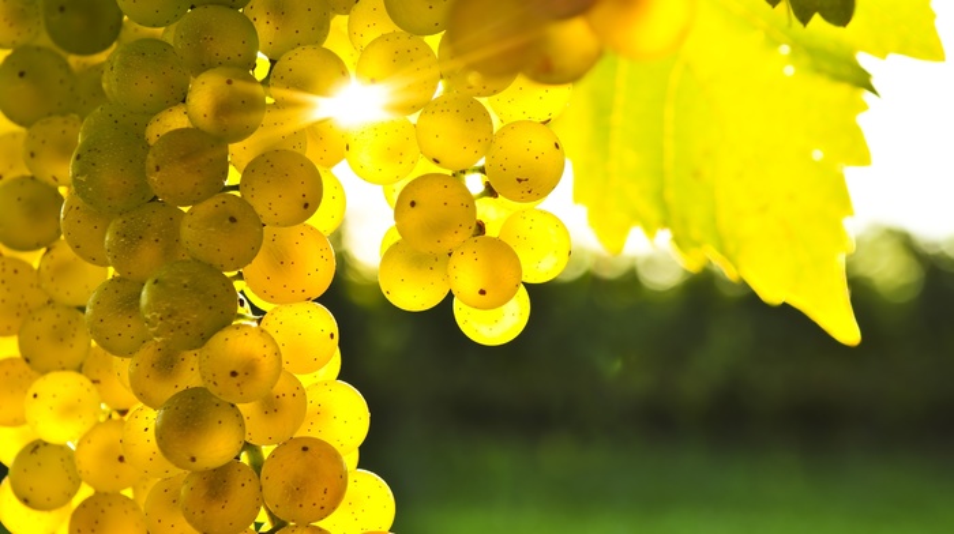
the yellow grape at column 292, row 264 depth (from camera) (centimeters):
28.8
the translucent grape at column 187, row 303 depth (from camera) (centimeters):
27.4
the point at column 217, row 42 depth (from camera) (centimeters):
28.2
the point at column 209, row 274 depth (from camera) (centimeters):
27.7
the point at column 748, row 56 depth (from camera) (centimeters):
31.1
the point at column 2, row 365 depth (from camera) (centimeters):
33.5
